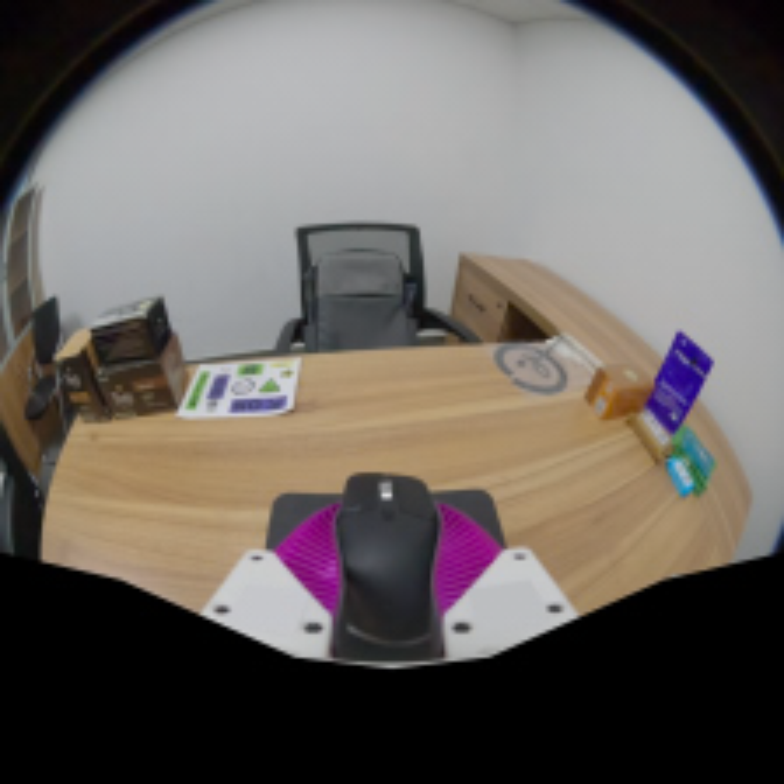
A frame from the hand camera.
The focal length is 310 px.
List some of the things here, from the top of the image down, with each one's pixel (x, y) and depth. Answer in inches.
1. black office chair: [362, 285], 34.0 in
2. wooden cabinet: [491, 309], 42.7 in
3. sticker sheet: [558, 365], 23.2 in
4. brown cardboard box: [159, 383], 14.0 in
5. sticker sheet: [260, 386], 18.1 in
6. small orange box: [621, 390], 16.7 in

